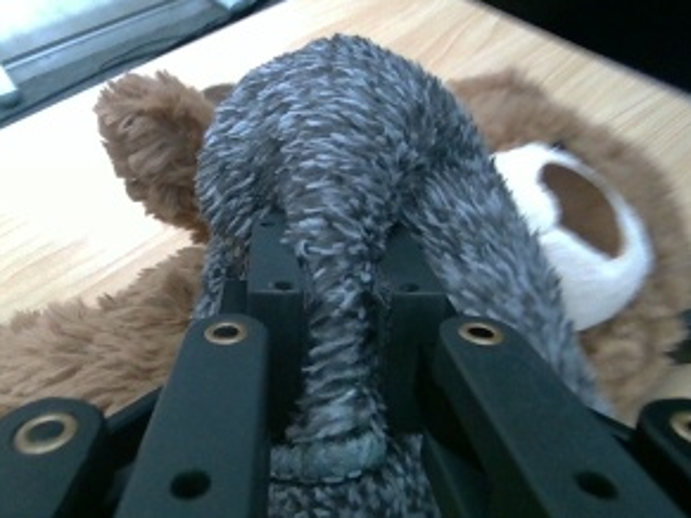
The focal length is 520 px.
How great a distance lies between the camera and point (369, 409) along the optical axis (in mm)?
87

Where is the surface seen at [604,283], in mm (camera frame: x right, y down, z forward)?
(74, 7, 156)

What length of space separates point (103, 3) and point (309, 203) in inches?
76.80

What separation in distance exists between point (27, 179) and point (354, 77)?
29.1cm

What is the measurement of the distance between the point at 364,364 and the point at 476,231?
0.139ft

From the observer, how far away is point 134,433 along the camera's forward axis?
6.9 centimetres

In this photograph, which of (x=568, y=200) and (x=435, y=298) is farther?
(x=568, y=200)

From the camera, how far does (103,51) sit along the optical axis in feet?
4.923

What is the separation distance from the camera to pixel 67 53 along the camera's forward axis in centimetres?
148.7

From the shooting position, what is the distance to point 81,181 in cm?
31.4

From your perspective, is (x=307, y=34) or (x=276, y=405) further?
(x=307, y=34)

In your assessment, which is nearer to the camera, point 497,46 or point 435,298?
point 435,298

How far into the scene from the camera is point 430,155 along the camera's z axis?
11.8cm

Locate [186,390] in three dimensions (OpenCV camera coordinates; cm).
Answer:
(-2.0, 1.6, 6.2)

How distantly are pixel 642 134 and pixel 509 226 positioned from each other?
0.308 meters

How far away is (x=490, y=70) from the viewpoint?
40.4 cm

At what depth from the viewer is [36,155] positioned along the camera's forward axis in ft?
1.070

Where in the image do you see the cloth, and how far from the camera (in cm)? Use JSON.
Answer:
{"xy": [359, 217], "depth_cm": 9.7}
